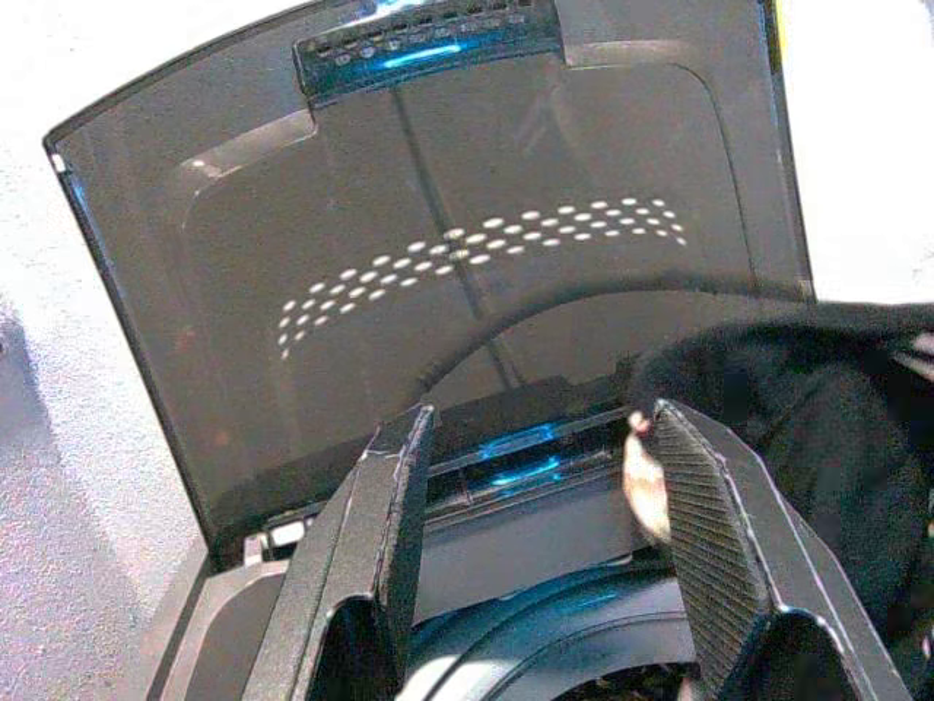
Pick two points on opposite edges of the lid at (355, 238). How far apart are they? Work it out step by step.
Actual size ≈ 41.0 cm
Edges: (126, 331), (777, 70)
Size in the image = sqrt((777 - 126)^2 + (331 - 70)^2) = 701 px
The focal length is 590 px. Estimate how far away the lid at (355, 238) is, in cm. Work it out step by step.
Distance = focal length * actual size / size in the image = 590 * 41.0 / 701 = 34.5 cm
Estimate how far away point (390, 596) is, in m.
0.072
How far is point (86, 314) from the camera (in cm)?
45.4
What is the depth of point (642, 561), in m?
0.422
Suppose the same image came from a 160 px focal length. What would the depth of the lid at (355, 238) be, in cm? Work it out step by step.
Distance = focal length * actual size / size in the image = 160 * 41.0 / 701 = 9.4 cm
